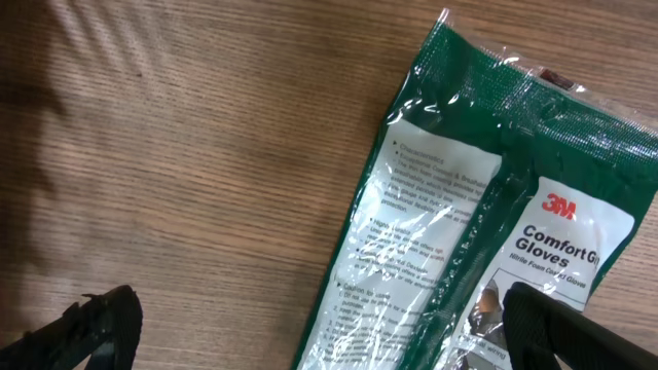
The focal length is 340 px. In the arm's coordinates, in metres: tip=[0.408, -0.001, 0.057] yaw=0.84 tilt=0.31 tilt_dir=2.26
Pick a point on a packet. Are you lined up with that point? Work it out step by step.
Packet: at (562, 207)
Where the gripper would land: (321, 233)
Offset right in the image ≈ 0.110 m
Offset up in the image ≈ 0.017 m
Image right, in the arm's axes = (cos(yaw), sin(yaw)) = (cos(0.84), sin(0.84)) = (0.667, 0.745)
Image up, in the arm's axes = (-sin(yaw), cos(yaw)) = (-0.745, 0.667)
Move = offset right * image right + offset up * image up = 0.110 * (0.667, 0.745) + 0.017 * (-0.745, 0.667) = (0.061, 0.093) m
Goal = tip + move = (0.408, -0.001) + (0.061, 0.093) = (0.469, 0.092) m
Length of the move = sqrt(0.061^2 + 0.093^2) = 0.111 m
Lined up (within 0.02 m)? 0.111 >= 0.02, so no
